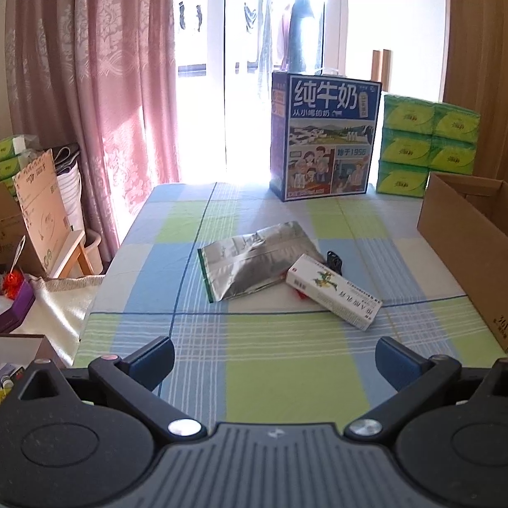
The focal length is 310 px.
> After a quarter turn to the right, which edge would the cardboard box near 476,223 be closer to, the top or bottom? Return JSON.
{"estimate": "bottom"}
> If each half of the frame held a separate inventory, which half's inventory, right or left, would be missing the cardboard box near 476,223? Return JSON.
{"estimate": "left"}
